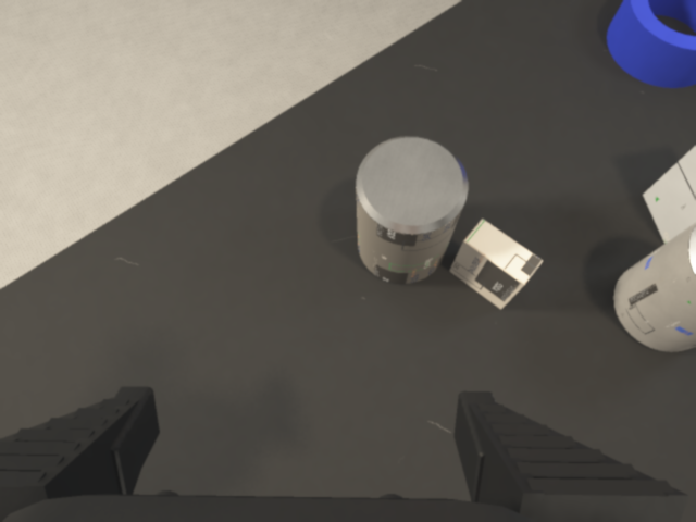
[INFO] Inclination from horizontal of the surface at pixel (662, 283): 90 deg
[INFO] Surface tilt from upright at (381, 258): 0 deg
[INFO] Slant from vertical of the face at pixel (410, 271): 0 deg
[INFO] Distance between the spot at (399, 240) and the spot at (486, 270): 3 in
